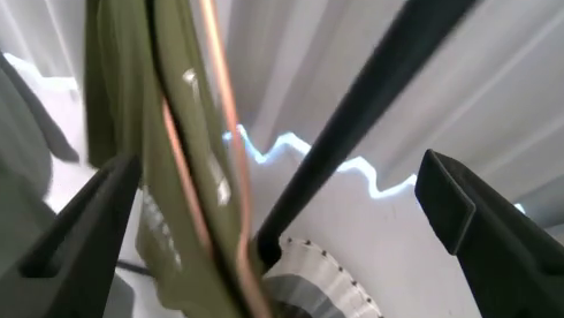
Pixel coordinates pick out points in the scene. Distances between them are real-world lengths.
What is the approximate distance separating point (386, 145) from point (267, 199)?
0.420 m

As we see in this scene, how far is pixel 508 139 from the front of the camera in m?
1.149

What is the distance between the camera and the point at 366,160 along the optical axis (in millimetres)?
1314

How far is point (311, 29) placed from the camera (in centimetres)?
89.0

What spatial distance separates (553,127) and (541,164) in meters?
0.194

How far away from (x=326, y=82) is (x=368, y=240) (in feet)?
1.797

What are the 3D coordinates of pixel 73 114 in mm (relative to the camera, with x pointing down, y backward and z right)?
(-149, -1188, -698)

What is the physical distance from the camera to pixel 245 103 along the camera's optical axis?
112.5 cm

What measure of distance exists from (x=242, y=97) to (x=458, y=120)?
621mm

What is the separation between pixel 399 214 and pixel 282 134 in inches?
19.62

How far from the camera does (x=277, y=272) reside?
82.1cm

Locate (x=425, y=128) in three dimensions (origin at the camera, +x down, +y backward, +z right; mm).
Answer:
(-88, -1109, 413)

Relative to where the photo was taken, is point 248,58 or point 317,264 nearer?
point 317,264

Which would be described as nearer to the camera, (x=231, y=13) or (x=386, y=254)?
(x=231, y=13)

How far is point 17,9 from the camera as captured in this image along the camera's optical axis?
0.980m

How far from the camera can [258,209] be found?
120.8 cm

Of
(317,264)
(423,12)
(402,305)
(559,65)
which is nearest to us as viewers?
(423,12)

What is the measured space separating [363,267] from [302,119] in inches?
20.15

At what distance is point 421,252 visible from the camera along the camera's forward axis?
1.273m

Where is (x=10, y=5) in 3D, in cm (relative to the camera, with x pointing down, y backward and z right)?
(-42.8, -97.3, -75.2)

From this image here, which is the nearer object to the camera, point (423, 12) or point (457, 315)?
point (423, 12)

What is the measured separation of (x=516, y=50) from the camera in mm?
883

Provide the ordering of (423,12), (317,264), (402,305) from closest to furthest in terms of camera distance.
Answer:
1. (423,12)
2. (317,264)
3. (402,305)
